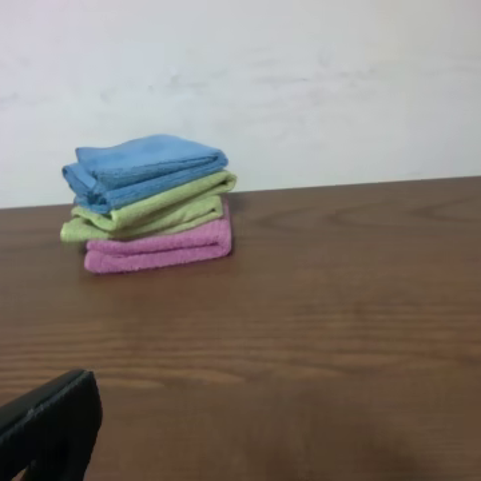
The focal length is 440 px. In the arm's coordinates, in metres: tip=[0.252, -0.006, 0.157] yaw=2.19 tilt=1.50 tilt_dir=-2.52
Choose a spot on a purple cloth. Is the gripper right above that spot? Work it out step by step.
Purple cloth: pixel (205, 242)
Where the gripper would land: below the picture
Error right in the picture ≈ -0.109 m
Error up in the picture ≈ 0.342 m
Picture right, in the arm's axes = (cos(yaw), sin(yaw)) = (cos(2.19), sin(2.19)) = (-0.580, 0.814)
Picture up, in the arm's axes = (-sin(yaw), cos(yaw)) = (-0.814, -0.580)
Move = error right × picture right + error up × picture up = -0.109 × (-0.580, 0.814) + 0.342 × (-0.814, -0.580) = (-0.215, -0.287) m
New position = tip + move = (0.252, -0.006) + (-0.215, -0.287) = (0.037, -0.293) m
Length of the move = √((-0.215)² + (-0.287)²) = 0.359 m
Lined up (within 0.02 m)? 0.359 ≥ 0.02, so no
